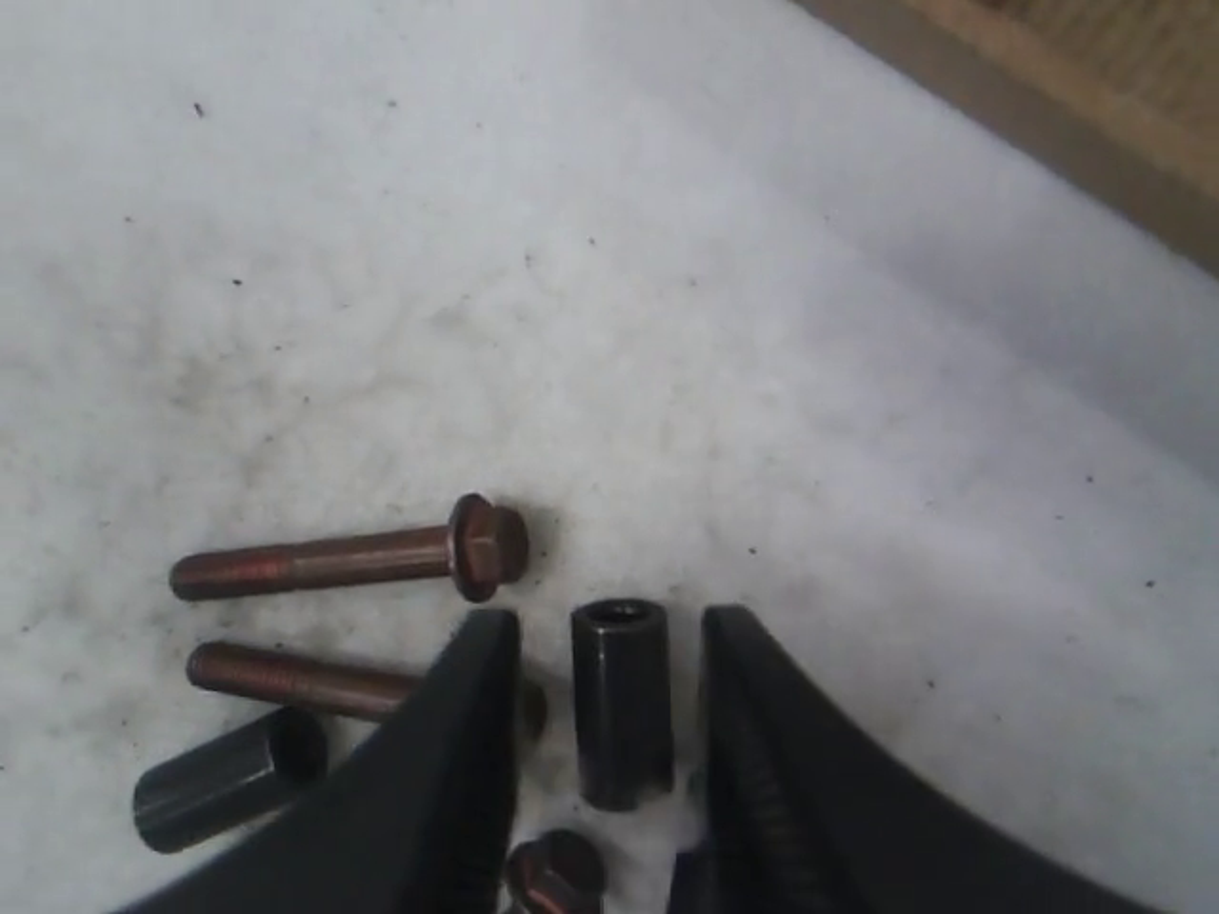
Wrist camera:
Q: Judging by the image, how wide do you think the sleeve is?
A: Close to 1.7 cm.
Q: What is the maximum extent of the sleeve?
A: My estimate is 3.6 cm.
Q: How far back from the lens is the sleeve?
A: It's roughly 16.4 cm from the lens.
